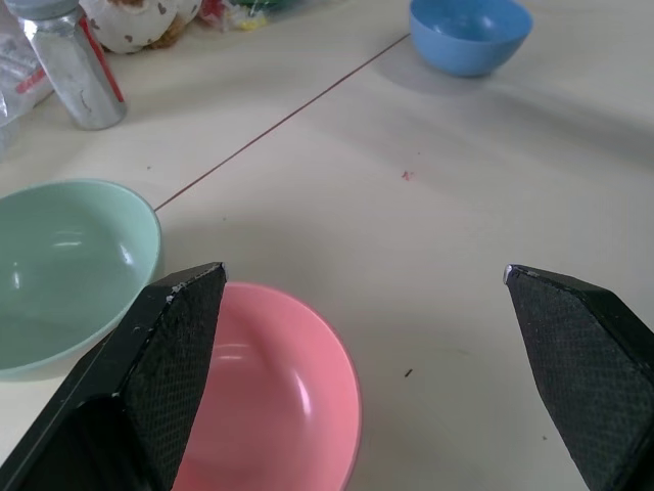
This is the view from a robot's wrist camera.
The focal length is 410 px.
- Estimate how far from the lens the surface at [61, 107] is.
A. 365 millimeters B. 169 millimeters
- A. 365 millimeters
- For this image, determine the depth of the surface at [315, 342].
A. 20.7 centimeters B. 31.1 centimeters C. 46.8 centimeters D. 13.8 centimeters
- A. 20.7 centimeters
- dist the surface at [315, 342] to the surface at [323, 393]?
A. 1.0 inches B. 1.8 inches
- A. 1.0 inches
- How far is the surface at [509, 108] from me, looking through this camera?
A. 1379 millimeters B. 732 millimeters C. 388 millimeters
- C. 388 millimeters
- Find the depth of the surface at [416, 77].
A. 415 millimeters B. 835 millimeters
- A. 415 millimeters
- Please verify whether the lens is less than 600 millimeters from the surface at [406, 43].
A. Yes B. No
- A. Yes
